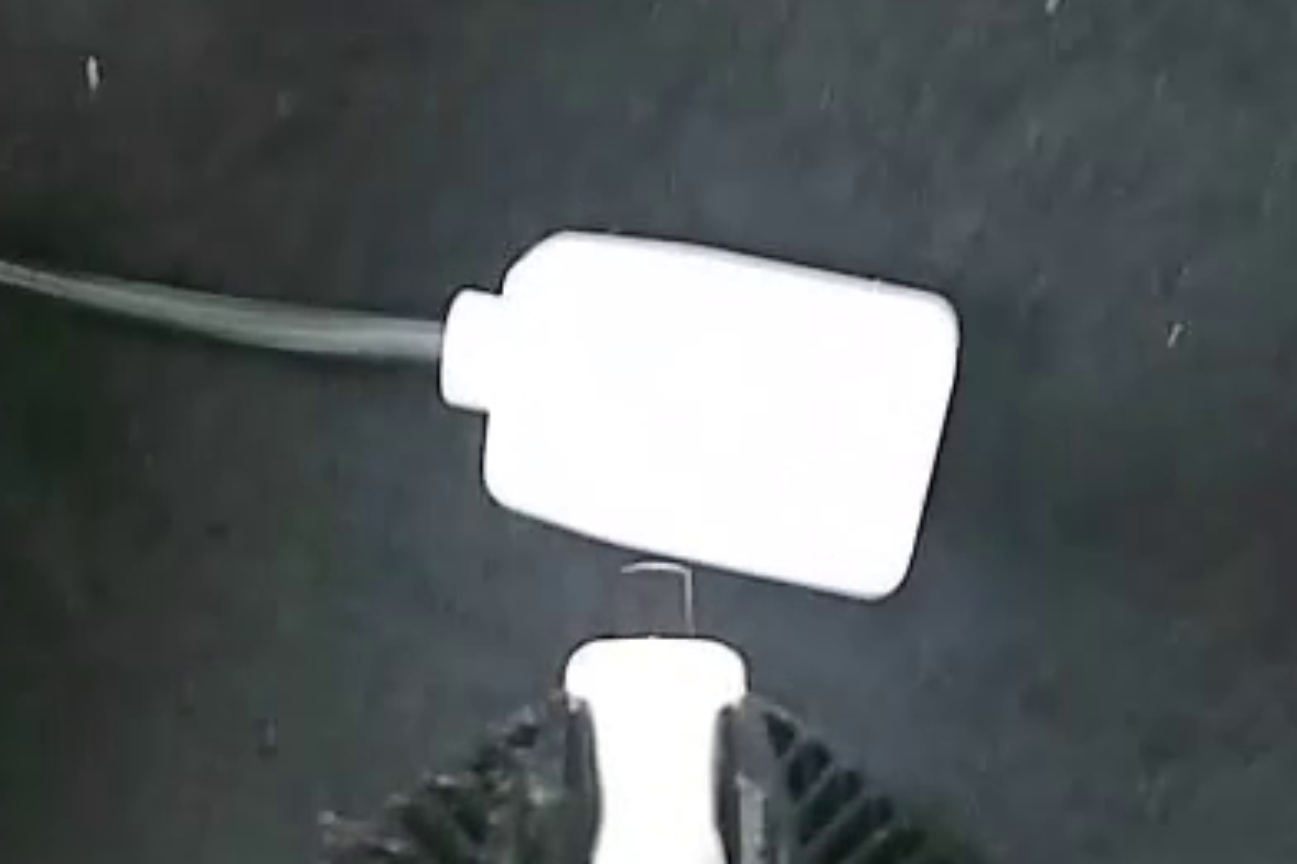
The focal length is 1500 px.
[request] What is the longest measurement of the white socket block?
[reply] 5.5 centimetres
[request] Tell me if the white socket block would slide into a 7 centimetres opening without touching the sides. Yes or no?
[reply] yes
